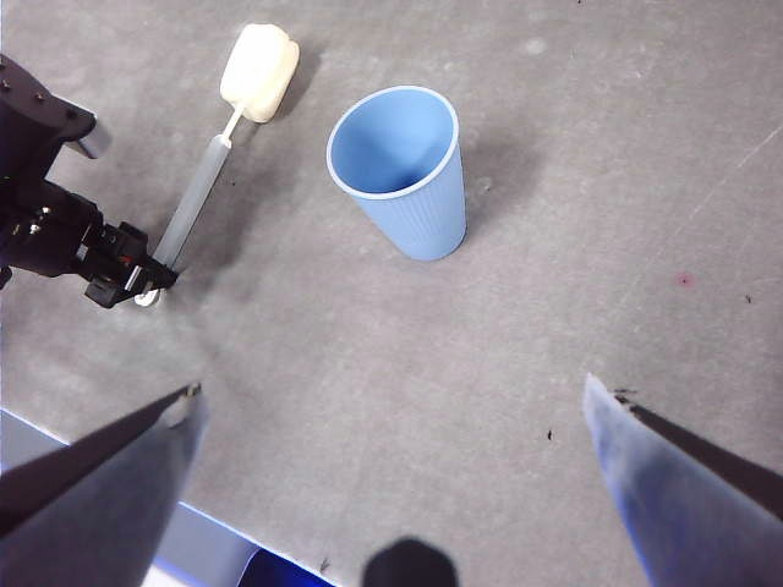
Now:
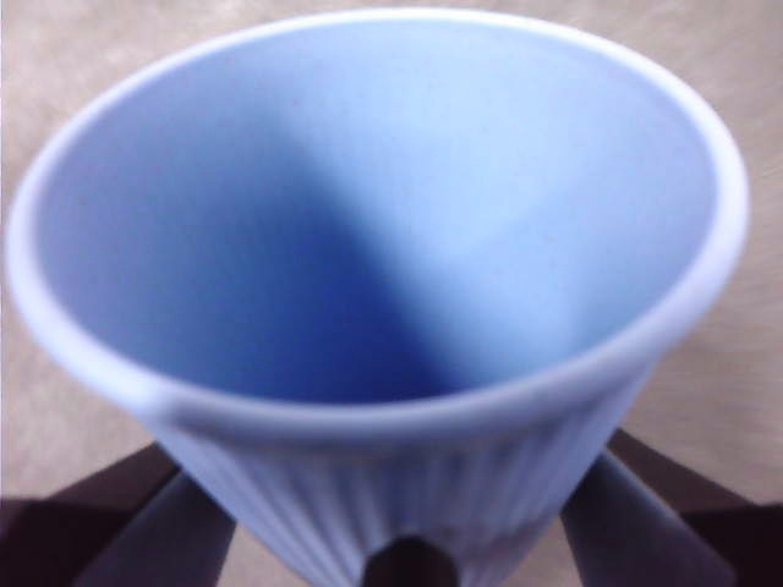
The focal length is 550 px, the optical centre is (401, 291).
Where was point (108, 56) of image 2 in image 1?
[183, 87]
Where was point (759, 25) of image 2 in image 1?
out of view
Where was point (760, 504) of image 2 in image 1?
on the gripper
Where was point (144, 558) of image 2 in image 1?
on the gripper
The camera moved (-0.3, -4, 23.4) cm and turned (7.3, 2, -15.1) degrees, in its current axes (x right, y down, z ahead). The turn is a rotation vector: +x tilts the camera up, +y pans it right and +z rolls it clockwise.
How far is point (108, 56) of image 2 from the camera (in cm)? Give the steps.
Same point in image 1: (183, 87)
Lens distortion: small
Without the rotation = (183, 87) rotated by (-7.3, -2, 15.1) degrees = (221, 111)
Disparity in x = 221 − 108 = 113 px
Pixels from centre = 221 − 401 = -180 px
Depth = (focal length × move right − pixels from centre × move ahead) ÷ disparity = (550 × (-0.3) − (-180) × 23.4) ÷ 113 = (-165 − (-4212)) ÷ 113 = 4047 ÷ 113 = 35.8 cm
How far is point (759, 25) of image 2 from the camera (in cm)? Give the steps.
Same point in image 1: out of view, so can't triangulate
Depth ≈ 30.3 cm
